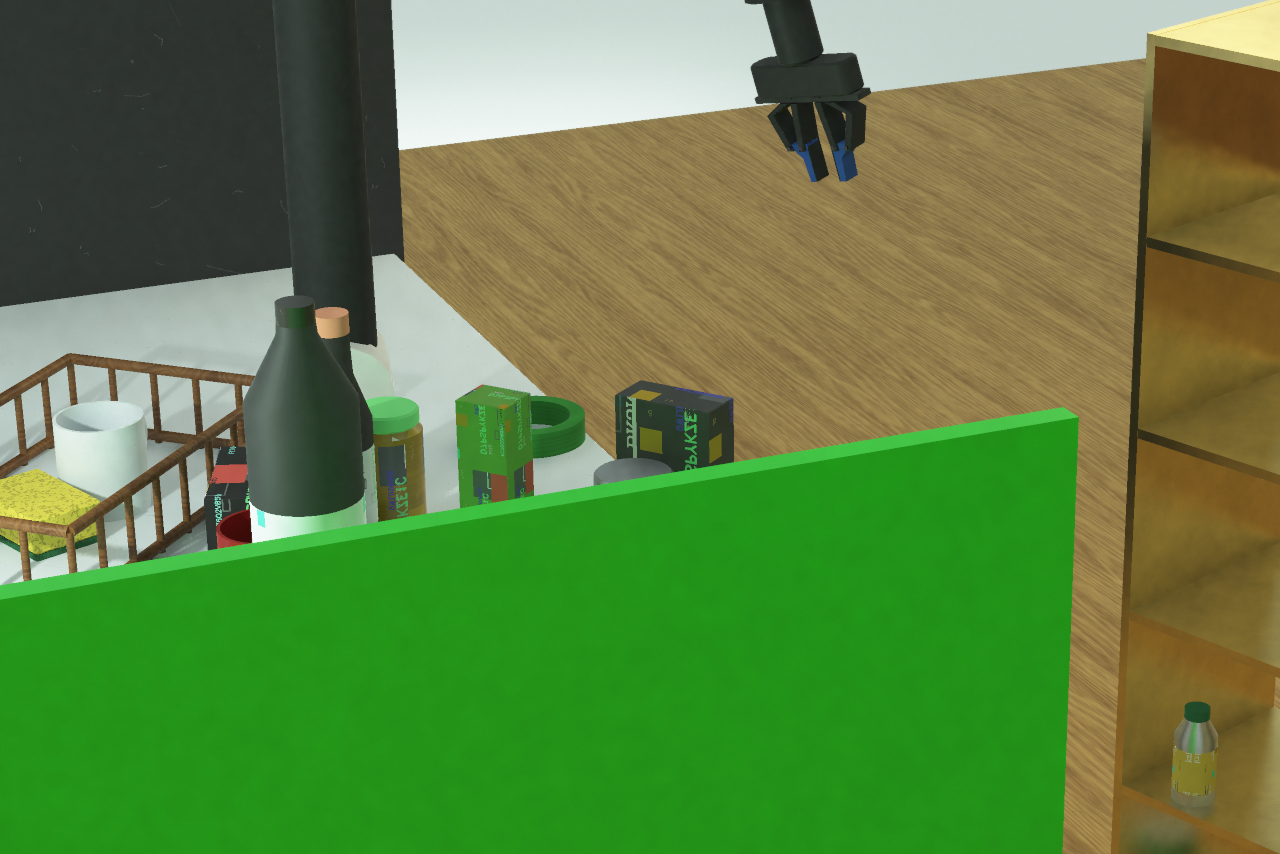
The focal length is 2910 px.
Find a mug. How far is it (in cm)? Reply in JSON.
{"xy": [103, 451], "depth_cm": 256.9}
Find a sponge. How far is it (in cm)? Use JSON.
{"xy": [44, 506], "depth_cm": 252.9}
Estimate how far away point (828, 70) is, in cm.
251.6
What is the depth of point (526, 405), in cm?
228.9
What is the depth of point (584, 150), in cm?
701.5
